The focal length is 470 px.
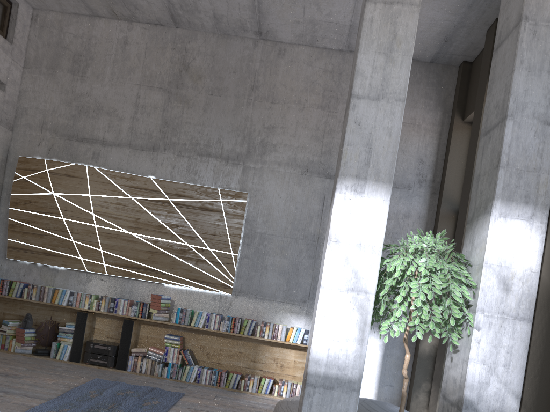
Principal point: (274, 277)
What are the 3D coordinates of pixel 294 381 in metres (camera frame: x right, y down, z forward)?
(0.28, 1.52, 6.85)

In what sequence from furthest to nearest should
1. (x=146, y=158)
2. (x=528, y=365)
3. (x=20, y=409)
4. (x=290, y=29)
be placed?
(x=146, y=158) → (x=290, y=29) → (x=20, y=409) → (x=528, y=365)

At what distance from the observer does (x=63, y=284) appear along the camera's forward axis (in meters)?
7.02

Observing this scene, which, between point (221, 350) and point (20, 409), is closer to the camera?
point (20, 409)

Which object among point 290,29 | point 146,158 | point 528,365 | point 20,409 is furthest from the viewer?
point 146,158

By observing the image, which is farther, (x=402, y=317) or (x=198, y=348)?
(x=198, y=348)

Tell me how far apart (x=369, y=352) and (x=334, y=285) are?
11.9 feet

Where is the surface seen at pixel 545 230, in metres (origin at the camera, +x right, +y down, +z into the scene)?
(1.96, -0.33, 3.42)

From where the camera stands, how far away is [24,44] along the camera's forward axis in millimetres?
7064

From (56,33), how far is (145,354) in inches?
198

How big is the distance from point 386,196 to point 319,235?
11.2 feet

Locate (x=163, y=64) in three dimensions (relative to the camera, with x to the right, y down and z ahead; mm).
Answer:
(-1663, -3171, 7028)

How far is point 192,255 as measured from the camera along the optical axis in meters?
6.92

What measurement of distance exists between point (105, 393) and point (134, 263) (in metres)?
2.13

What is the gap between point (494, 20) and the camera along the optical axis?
223 inches

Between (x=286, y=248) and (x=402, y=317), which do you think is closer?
(x=402, y=317)

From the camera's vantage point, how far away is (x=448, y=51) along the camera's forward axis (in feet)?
21.3

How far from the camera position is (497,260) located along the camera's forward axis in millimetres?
3428

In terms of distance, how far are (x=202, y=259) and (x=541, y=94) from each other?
4725 mm

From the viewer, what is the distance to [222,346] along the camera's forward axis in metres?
6.90

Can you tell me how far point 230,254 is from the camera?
6.91 metres

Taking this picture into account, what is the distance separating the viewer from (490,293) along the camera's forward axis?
11.2 feet

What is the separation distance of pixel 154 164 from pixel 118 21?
7.34 ft
